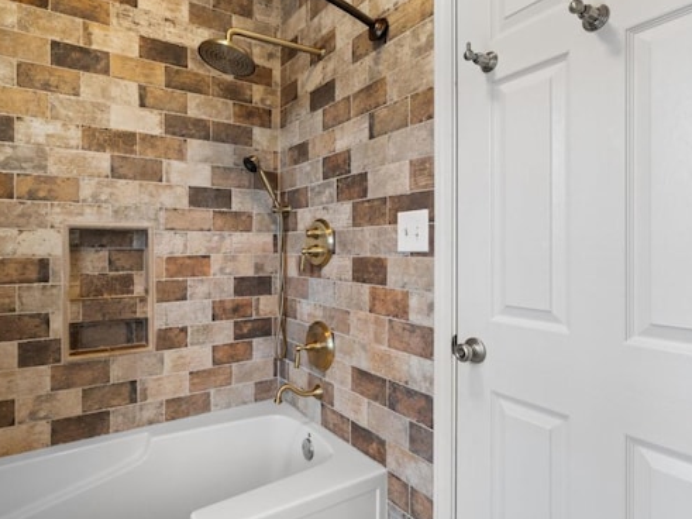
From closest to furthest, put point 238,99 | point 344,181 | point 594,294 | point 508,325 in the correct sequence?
point 594,294
point 508,325
point 344,181
point 238,99

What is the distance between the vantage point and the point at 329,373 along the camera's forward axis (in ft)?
5.61

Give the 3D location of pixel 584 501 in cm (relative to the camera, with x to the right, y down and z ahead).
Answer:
(52, 53, 92)

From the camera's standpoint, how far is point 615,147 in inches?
34.9

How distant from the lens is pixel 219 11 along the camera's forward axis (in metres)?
1.95

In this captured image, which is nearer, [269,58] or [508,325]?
[508,325]

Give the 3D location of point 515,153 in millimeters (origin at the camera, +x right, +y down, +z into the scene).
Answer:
(422, -266, 1067)

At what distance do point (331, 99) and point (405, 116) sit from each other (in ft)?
1.60

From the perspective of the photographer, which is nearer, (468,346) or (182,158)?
(468,346)

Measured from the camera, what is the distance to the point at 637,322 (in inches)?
33.5

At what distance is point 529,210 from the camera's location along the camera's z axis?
1.04m

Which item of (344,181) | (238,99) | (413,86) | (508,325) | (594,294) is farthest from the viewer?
(238,99)

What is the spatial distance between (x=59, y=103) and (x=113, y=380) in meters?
1.13

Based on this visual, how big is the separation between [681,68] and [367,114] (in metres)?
0.91

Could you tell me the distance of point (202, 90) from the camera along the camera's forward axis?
74.4 inches

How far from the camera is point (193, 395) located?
1862 mm

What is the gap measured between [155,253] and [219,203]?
0.37m

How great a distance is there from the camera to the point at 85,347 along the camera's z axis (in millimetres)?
1663

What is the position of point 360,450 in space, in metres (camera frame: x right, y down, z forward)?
(0.05, 0.71, 1.52)

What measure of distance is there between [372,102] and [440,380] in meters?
0.97

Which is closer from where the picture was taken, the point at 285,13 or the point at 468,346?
the point at 468,346

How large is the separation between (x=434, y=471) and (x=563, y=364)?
1.71ft

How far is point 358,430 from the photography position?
1535 mm
